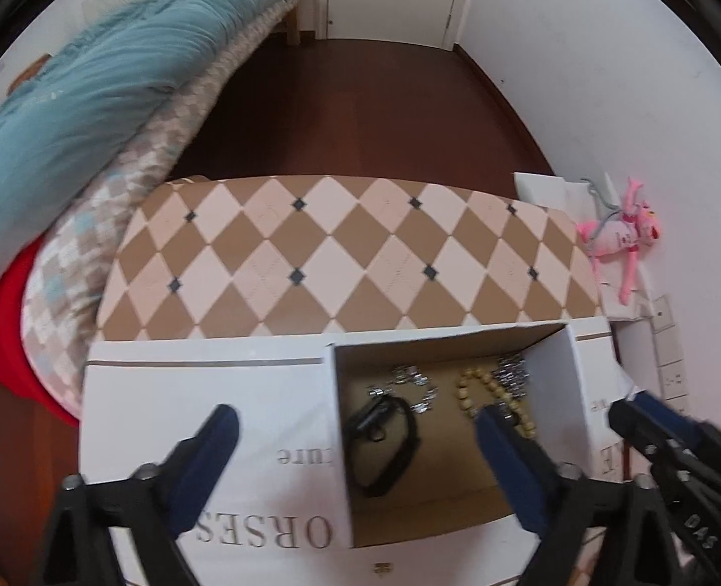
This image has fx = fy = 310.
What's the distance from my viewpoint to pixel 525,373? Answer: I'd estimate 23.9 centimetres.
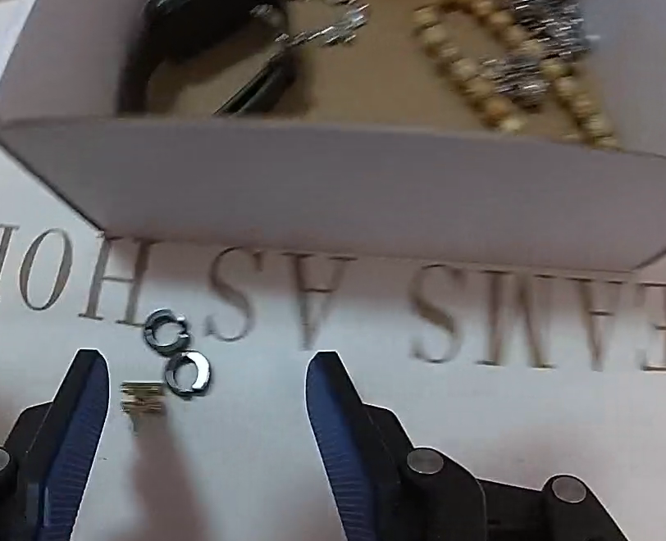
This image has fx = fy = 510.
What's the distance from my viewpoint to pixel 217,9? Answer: I'd estimate 15.2 centimetres.
